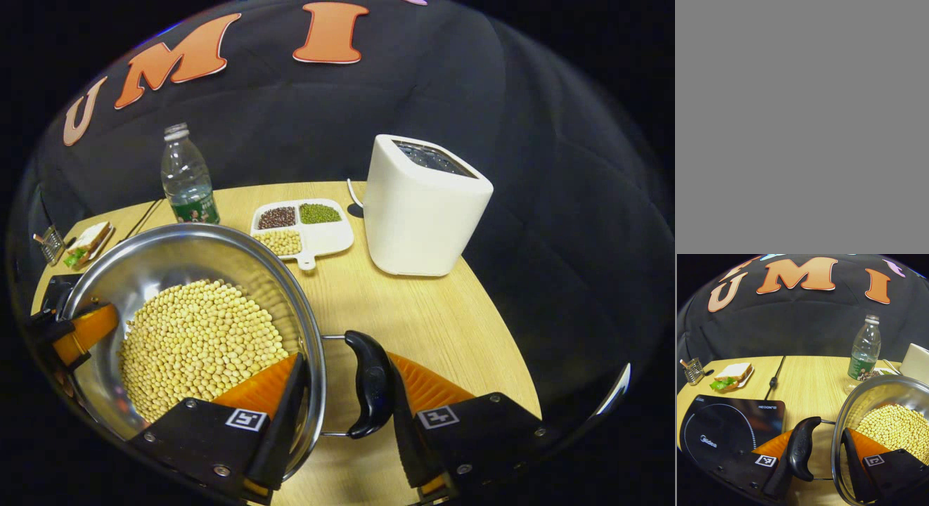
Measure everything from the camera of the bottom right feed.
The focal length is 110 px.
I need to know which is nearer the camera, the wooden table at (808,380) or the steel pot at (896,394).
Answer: the steel pot
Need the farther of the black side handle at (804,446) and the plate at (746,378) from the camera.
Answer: the plate
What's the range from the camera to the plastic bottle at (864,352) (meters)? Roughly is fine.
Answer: around 0.21 m
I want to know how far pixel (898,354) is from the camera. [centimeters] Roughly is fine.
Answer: around 48 cm
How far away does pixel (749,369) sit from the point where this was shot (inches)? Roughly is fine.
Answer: around 15 in
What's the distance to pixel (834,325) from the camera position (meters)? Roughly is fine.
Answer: around 0.43 m
